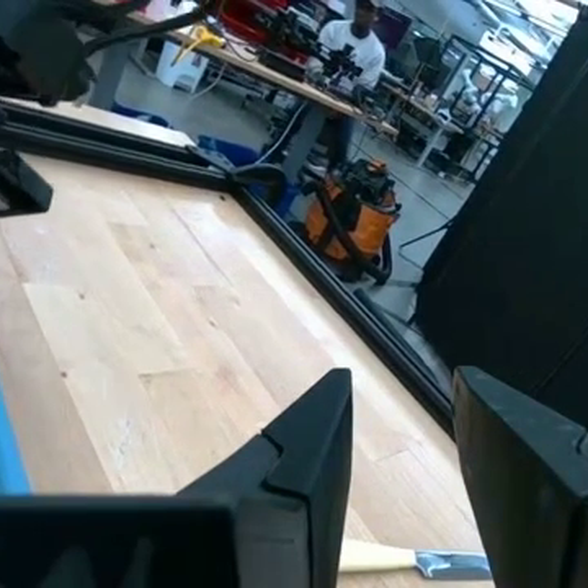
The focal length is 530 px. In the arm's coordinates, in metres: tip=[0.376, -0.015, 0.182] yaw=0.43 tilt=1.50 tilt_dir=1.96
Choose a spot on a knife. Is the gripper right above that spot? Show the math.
Knife: at (394, 562)
Where the gripper would land: below the picture
Gap right in the picture ~ 0.117 m
Gap up in the picture ~ 0.133 m
Picture right, in the arm's axes = (cos(yaw), sin(yaw)) = (cos(0.43), sin(0.43)) = (0.909, 0.417)
Picture up, in the arm's axes = (-sin(yaw), cos(yaw)) = (-0.417, 0.909)
Move = gap right * picture right + gap up * picture up = 0.117 * (0.909, 0.417) + 0.133 * (-0.417, 0.909) = (0.051, 0.170) m
New position = tip + move = (0.376, -0.015) + (0.051, 0.170) = (0.427, 0.155) m
Length of the move = sqrt(0.051**2 + 0.170**2) = 0.177 m
Lined up (within 0.02 m)? 0.177 >= 0.02, so no
